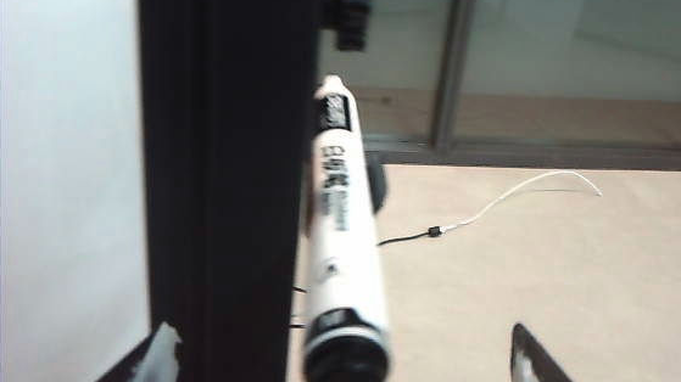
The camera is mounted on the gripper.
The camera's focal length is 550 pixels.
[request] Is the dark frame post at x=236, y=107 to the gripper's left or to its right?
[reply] Left
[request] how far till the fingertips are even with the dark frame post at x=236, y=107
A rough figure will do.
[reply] 3cm
